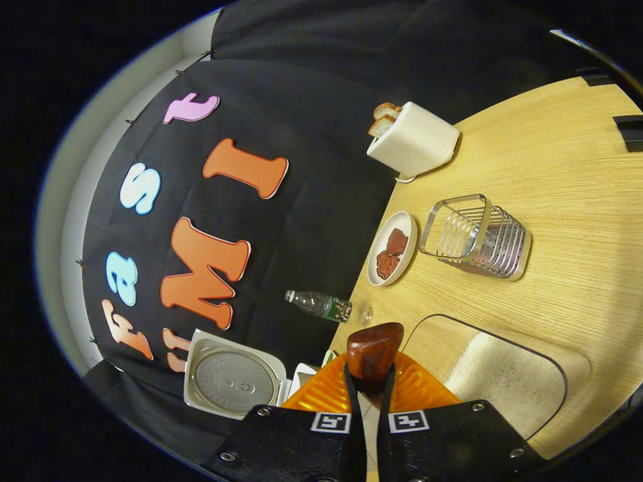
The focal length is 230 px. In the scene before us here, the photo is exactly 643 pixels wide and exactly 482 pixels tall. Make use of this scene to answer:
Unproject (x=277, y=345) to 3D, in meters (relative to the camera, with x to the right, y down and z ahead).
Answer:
(-0.185, 0.444, 0.765)

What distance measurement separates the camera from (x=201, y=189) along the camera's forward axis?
69.9 centimetres

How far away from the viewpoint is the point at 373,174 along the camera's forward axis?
76.1cm

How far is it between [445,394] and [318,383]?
6.2 centimetres

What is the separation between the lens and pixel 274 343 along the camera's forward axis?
0.76 metres

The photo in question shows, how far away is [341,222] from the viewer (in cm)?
76.3

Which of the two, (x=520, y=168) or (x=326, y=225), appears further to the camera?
(x=326, y=225)

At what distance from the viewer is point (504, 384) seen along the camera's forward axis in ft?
0.40

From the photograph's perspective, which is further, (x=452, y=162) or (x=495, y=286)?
(x=452, y=162)

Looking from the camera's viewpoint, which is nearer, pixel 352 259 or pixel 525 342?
pixel 525 342

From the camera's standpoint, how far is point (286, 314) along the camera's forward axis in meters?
0.76

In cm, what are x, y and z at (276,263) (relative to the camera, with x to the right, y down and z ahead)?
(-15.2, 8.5, 74.7)

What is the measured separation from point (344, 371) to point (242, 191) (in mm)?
727

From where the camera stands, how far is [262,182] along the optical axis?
0.72 meters

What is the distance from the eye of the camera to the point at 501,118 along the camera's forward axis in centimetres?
26.0

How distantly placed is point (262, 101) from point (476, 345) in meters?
1.00

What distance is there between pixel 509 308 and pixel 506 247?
0.280 feet

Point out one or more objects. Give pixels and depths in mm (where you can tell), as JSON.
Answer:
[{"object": "clear rice tray", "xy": [513, 375]}, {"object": "wooden spoon", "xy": [375, 348], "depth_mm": 95}, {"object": "wooden table", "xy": [585, 203]}, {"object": "small water bottle", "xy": [322, 305]}, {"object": "white toaster", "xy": [413, 140], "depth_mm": 390}, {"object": "wire chopstick holder", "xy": [478, 237]}]
